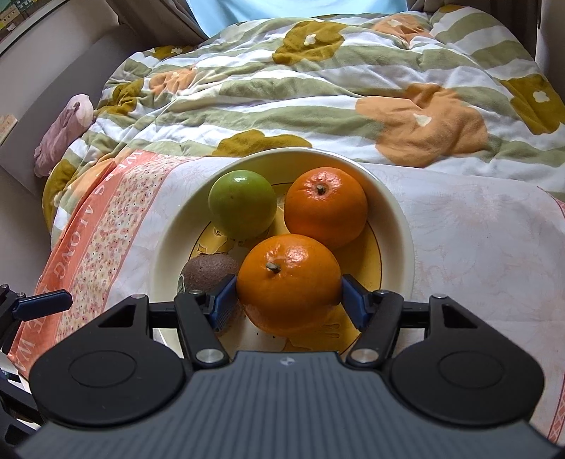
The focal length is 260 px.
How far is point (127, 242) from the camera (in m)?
0.281
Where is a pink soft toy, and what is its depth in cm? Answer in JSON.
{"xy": [73, 121], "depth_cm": 78.2}
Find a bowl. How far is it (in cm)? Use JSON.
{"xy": [379, 258], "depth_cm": 17.5}
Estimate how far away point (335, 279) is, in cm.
12.5
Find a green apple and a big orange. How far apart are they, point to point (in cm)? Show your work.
Green apple: pixel (242, 200), depth ≈ 18.7 cm
Big orange: pixel (289, 278), depth ≈ 11.8 cm
Gap in the image plane ≈ 5.2 cm
Depth gap = 18.7 - 11.8 = 6.9 cm
Straight-line distance = √(gap in the image plane² + depth gap²) = √(5.2² + 6.9²) = 8.6 cm
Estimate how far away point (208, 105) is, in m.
0.738
